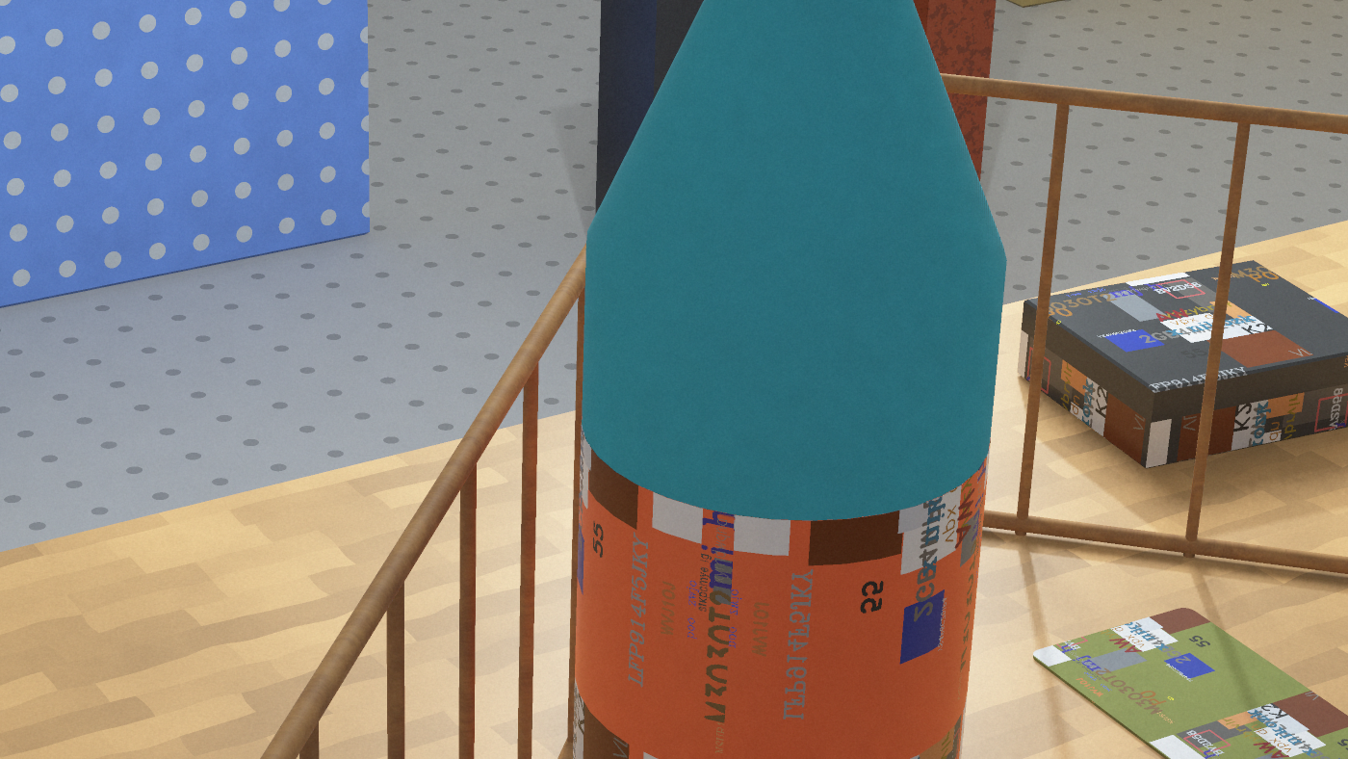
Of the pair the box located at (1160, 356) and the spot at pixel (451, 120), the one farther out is the spot at pixel (451, 120).
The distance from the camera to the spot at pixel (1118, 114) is 3.60 meters.
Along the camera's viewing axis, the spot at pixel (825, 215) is 0.49 meters out.
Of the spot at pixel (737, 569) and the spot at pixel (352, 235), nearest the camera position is the spot at pixel (737, 569).
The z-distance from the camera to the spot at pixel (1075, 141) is 3.51 meters.
